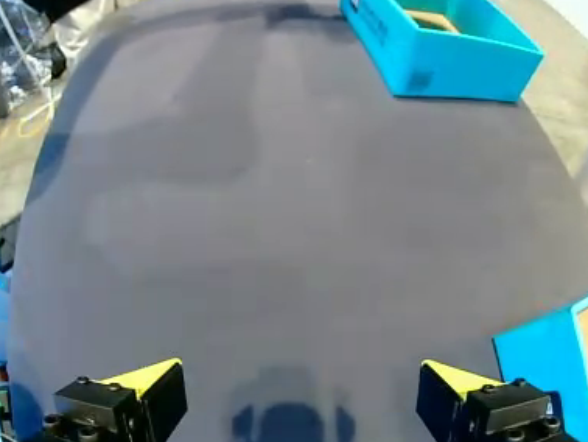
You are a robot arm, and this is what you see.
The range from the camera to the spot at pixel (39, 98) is 167.7 cm.
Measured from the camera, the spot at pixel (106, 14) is 71.7 cm away.
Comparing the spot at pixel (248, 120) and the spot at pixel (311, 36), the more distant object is the spot at pixel (311, 36).
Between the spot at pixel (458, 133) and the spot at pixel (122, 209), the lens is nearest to the spot at pixel (122, 209).
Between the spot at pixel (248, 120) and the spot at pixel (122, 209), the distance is 22.5 cm.
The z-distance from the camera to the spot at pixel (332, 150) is 45.4 cm.
